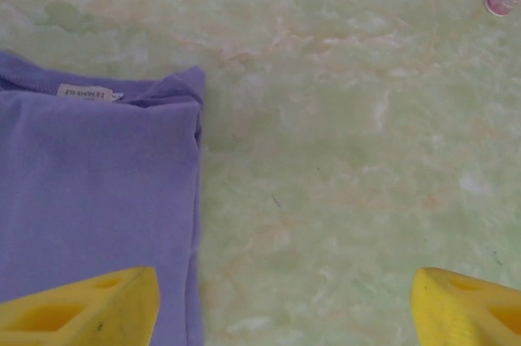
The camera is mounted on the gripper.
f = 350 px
I need to center on the purple t-shirt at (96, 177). Shift left or right? Answer in a sentence.
To line up with the purple t-shirt, the gripper must shift left.
Is the purple t-shirt beyond where the jaws end up after a 5.6 cm advance along their pointing direction? (Y/N)
Y
